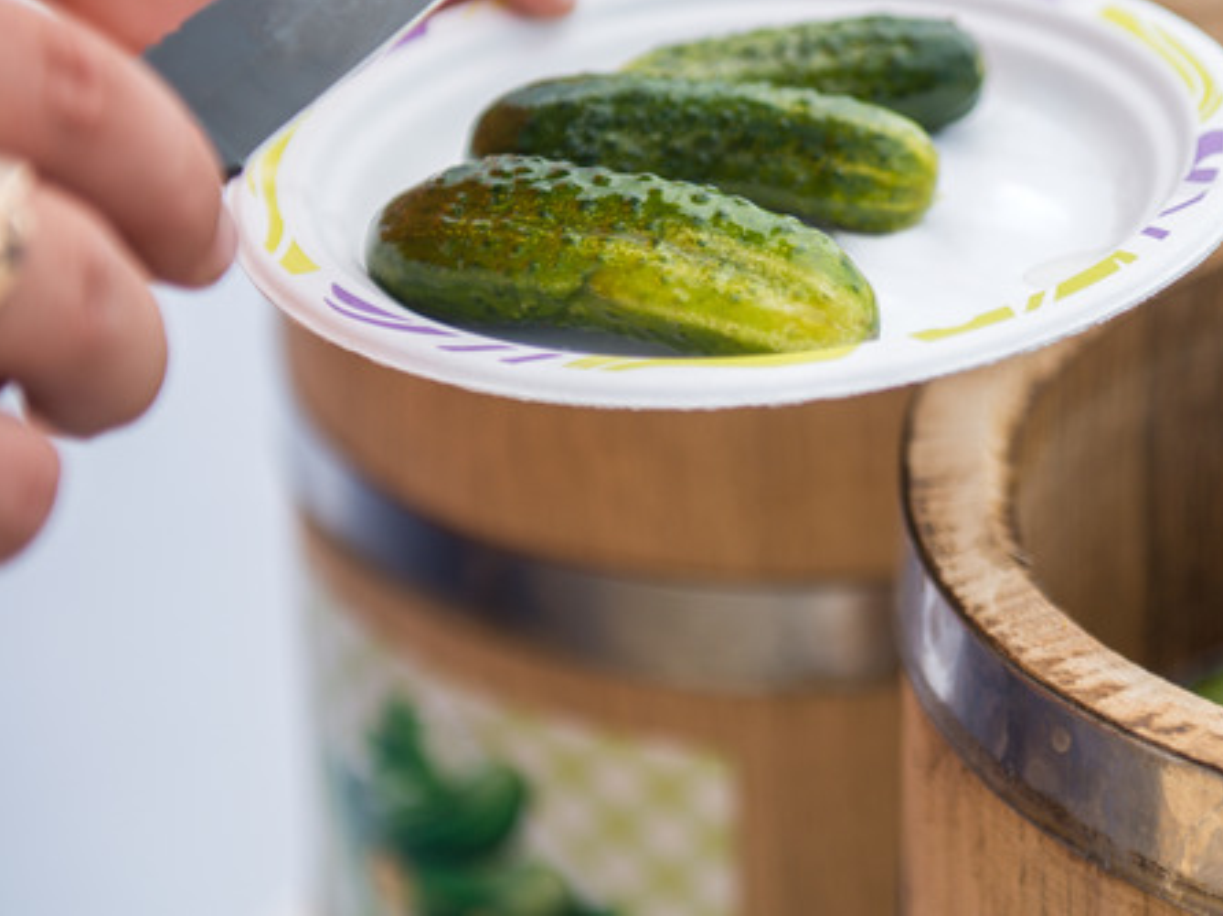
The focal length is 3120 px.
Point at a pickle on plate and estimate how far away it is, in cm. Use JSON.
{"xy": [618, 261], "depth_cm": 52.4}
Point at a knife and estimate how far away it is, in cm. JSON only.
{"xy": [322, 12], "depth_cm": 49.0}
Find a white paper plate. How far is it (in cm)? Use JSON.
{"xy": [955, 283], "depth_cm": 53.8}
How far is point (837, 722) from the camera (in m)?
0.73
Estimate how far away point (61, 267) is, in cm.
44.2
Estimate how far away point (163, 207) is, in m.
0.46
